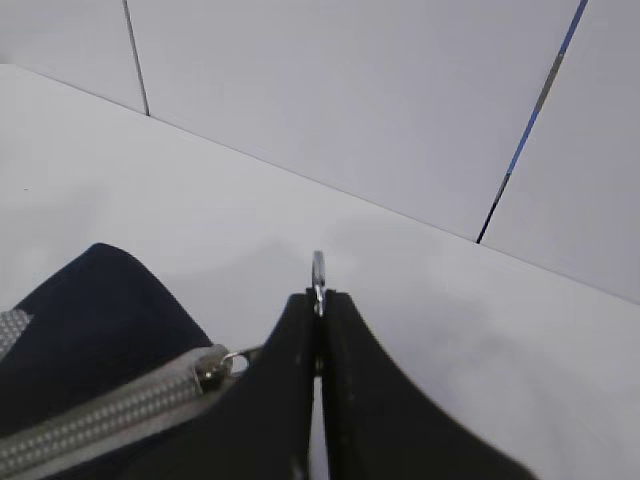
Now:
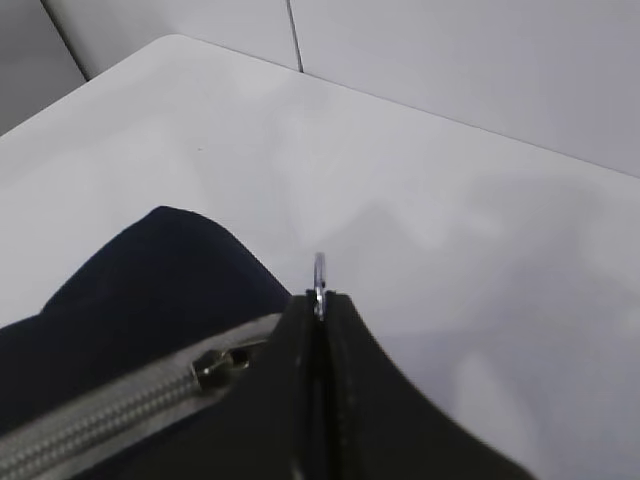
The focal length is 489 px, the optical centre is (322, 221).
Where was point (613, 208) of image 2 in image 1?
[419, 260]
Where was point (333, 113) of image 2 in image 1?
[175, 161]
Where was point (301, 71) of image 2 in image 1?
[147, 114]
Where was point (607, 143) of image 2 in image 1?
[415, 204]
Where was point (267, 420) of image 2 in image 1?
on the gripper
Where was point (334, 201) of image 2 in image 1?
[170, 250]
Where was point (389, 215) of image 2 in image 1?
[226, 265]
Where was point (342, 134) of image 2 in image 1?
[183, 182]
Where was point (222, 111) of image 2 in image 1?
[50, 150]
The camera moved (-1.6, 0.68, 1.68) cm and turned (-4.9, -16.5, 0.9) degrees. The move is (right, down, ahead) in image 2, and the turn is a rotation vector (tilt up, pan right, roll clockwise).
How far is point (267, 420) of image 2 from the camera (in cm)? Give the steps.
Same point in image 1: it moves with the camera, so can't triangulate
Estimated depth ≈ 6.8 cm
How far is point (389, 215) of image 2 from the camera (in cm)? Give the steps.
Same point in image 1: (226, 265)
Lens distortion: small
With the camera's turn undone = (226, 265) rotated by (4.9, 16.5, -0.9) degrees = (369, 223)
Disparity in x = 369 − 389 = -20 px
Pixels from centre = 369 − 322 = 47 px
Depth = (focal length × move right − pixels from centre × move ahead) / disparity = (489 × (-1.6) − 47 × 1.68) / (-20) = (-782.4 − 78.96) / (-20) = -861.36 / (-20) = 43.1 cm
